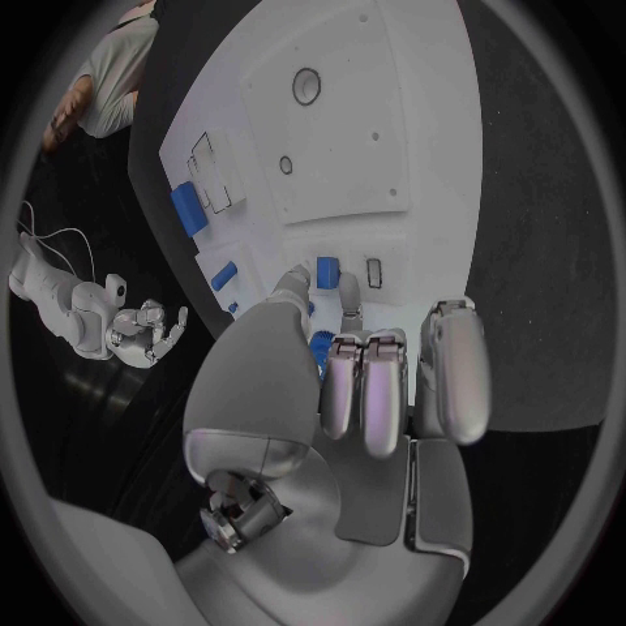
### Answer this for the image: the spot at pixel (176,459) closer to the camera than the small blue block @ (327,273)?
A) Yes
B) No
B) No

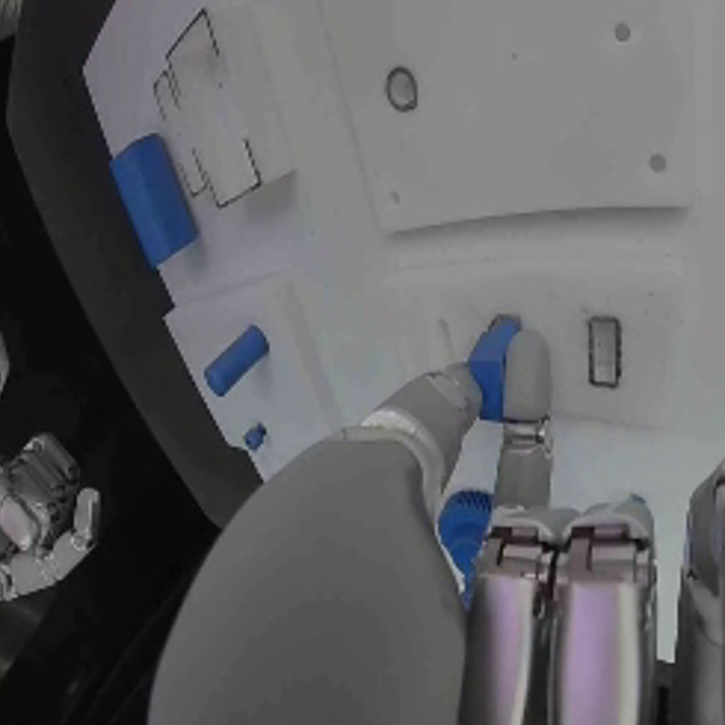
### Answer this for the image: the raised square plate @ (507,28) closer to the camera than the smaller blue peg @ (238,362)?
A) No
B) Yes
B) Yes

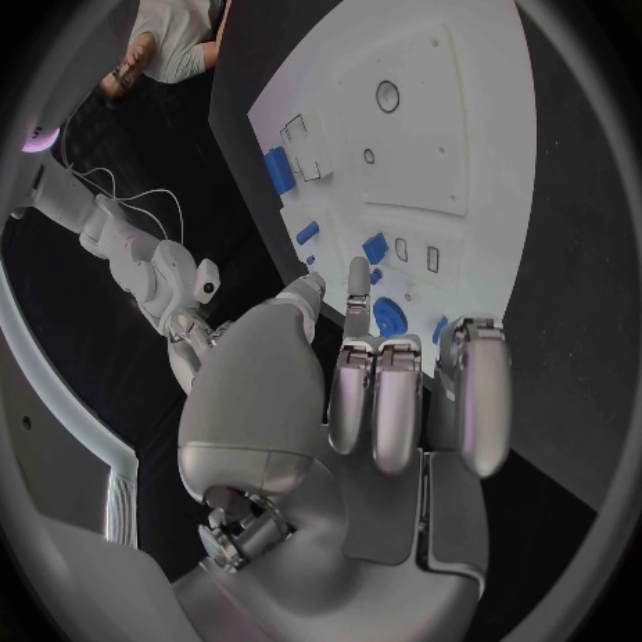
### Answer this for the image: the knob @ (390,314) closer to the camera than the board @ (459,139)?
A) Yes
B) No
B) No

